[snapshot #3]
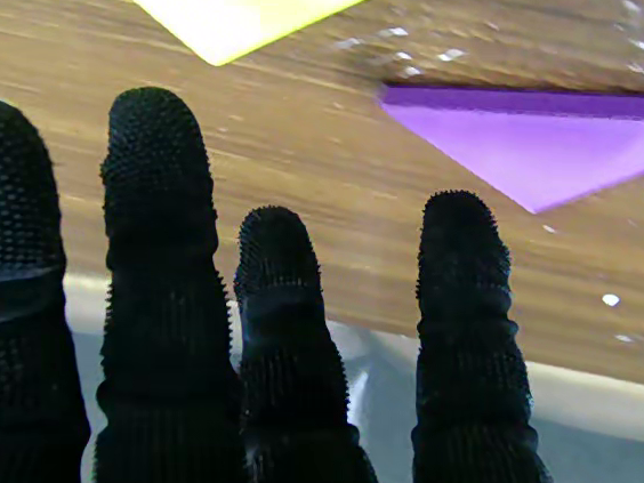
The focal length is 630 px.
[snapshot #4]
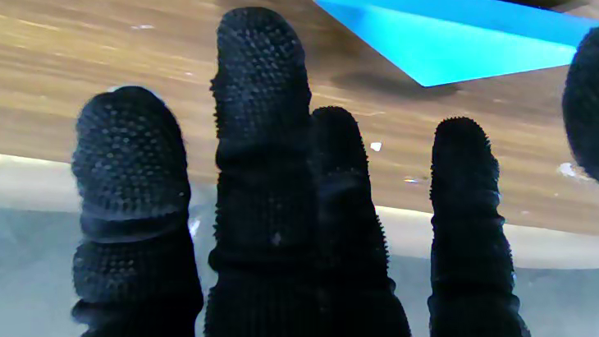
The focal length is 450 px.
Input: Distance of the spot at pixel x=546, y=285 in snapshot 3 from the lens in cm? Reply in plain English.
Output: Estimated at 27.5 centimeters.
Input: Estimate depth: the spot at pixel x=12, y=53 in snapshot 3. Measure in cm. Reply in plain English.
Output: It's roughly 17.9 centimeters from the lens.
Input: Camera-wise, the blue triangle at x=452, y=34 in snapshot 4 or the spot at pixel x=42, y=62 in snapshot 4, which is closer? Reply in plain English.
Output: The blue triangle at x=452, y=34 in snapshot 4, by the look of it.
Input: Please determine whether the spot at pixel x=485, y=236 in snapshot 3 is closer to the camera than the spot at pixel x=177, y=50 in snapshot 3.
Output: yes
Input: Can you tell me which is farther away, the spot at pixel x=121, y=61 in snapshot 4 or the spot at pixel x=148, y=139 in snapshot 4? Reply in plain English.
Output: The spot at pixel x=121, y=61 in snapshot 4 is deeper.
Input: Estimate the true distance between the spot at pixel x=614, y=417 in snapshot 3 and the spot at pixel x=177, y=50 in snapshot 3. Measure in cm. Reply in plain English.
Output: They're about 38.9 centimeters apart.
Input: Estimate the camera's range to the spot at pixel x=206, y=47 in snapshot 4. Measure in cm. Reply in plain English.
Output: Depth: 12.9 centimeters.
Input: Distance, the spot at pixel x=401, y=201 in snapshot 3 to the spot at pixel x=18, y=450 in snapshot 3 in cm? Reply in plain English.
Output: Estimated: 15.8 centimeters.
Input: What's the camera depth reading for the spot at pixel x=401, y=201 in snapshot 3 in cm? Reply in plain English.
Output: 22.6 centimeters, roughly.
